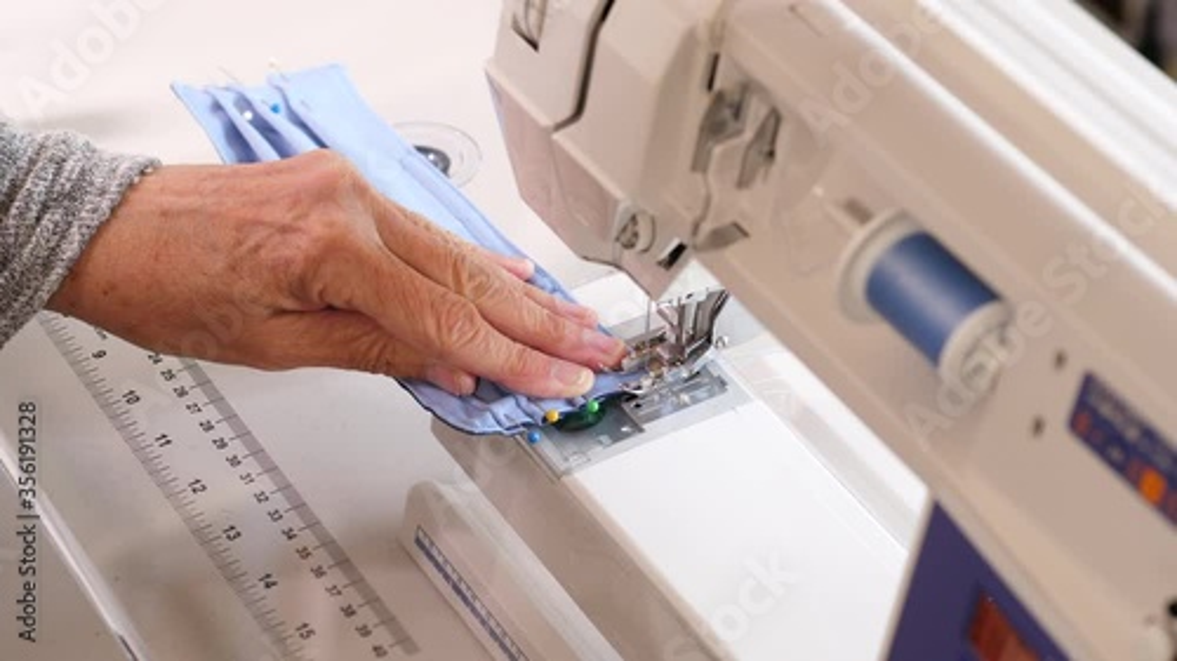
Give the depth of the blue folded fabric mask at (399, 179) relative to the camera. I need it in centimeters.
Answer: Approximately 104.7 centimeters.
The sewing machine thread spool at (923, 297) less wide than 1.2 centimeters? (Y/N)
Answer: N.
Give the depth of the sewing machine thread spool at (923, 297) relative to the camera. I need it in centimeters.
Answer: Approximately 70.9 centimeters.
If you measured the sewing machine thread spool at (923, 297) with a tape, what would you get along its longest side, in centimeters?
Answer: Approximately 5.5 centimeters.
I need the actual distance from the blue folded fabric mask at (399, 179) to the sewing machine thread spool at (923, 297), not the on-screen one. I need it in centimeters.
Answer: Approximately 38.7 centimeters.
